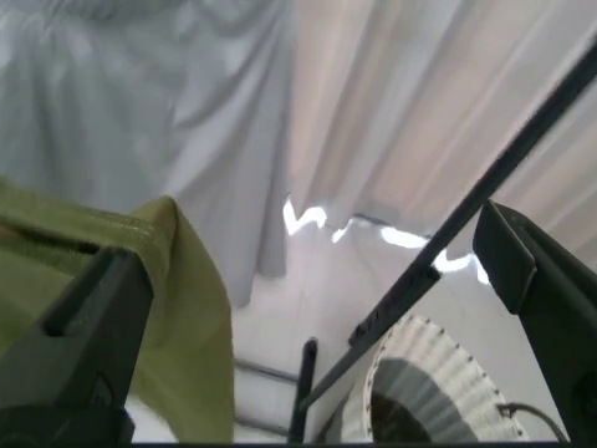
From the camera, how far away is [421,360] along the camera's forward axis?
923mm

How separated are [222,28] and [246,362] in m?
0.96

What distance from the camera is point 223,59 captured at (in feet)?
1.50

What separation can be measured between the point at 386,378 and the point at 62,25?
0.96 meters

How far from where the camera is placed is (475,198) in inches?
17.58

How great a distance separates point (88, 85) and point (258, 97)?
232 millimetres

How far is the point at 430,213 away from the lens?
4.866 ft

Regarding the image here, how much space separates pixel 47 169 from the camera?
0.39 m

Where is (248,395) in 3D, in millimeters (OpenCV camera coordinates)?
(-141, 477, 1116)

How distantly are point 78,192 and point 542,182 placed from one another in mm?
1317

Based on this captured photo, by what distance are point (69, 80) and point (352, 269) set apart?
1211mm

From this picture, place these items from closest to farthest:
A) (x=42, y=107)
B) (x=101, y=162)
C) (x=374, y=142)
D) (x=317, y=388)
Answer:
(x=42, y=107) → (x=101, y=162) → (x=317, y=388) → (x=374, y=142)

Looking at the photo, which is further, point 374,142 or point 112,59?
point 374,142

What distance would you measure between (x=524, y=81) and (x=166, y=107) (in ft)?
3.19

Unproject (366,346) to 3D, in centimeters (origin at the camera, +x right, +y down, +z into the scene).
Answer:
(12.3, 22.2, 72.8)

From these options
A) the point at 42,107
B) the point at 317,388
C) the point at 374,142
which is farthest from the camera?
the point at 374,142

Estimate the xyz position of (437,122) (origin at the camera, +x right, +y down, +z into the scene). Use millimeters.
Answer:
(408, -300, 1180)

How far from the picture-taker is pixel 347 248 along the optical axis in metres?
1.51

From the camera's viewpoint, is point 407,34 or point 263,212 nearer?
point 263,212

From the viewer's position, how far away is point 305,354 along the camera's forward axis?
1202mm

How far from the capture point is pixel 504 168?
41.1 cm

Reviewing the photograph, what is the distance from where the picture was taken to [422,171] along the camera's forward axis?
1.33 metres
